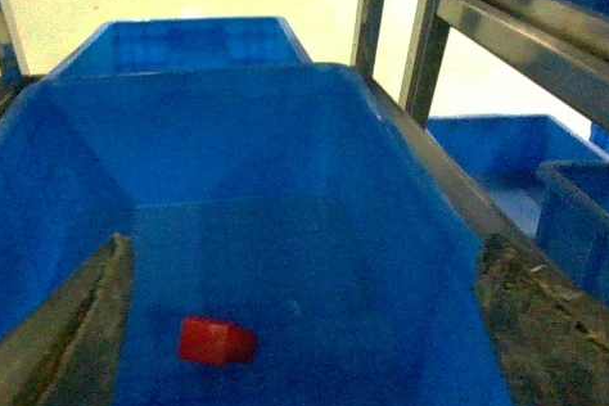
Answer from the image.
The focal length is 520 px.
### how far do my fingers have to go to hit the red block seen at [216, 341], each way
4 cm left, 25 cm down and 19 cm forward.

